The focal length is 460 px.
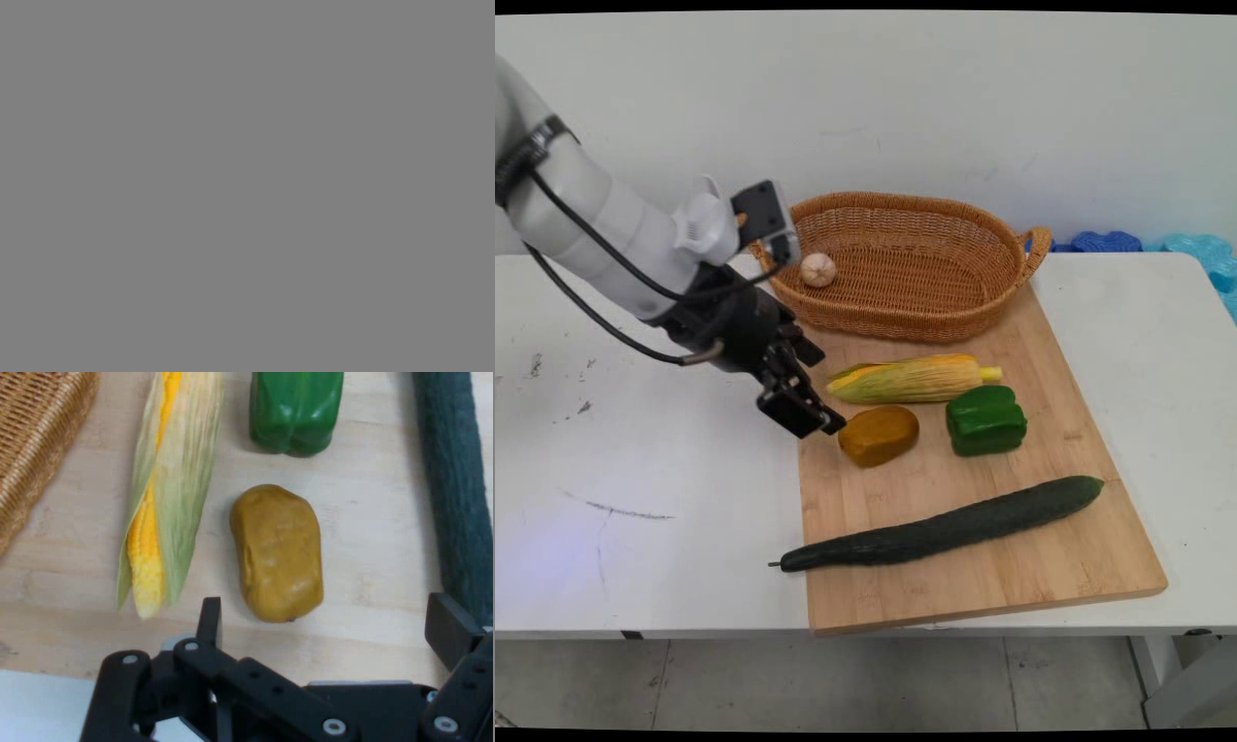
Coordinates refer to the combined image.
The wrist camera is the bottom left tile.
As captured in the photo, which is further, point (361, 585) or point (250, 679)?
point (361, 585)

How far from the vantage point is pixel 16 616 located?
316mm

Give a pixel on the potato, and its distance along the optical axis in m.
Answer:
(279, 551), 0.284 m

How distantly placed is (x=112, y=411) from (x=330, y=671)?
251mm

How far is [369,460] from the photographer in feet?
1.172

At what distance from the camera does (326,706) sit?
9.9cm

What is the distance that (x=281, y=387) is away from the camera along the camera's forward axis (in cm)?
30.6

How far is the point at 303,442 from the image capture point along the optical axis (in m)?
0.327

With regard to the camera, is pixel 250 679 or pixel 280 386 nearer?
pixel 250 679

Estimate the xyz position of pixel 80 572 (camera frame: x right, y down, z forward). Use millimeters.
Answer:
(-116, 11, 326)

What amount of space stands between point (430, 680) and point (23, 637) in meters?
0.272

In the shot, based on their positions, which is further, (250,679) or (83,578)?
(83,578)

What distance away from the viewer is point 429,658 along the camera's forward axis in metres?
0.317

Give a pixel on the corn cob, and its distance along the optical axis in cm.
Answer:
(166, 479), 29.6 cm

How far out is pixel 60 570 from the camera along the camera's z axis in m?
0.325

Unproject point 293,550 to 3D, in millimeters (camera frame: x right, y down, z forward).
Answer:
(28, -4, 285)

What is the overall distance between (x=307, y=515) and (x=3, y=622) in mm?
213

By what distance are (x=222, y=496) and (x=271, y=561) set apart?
0.086 m

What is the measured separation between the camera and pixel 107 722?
0.102 metres
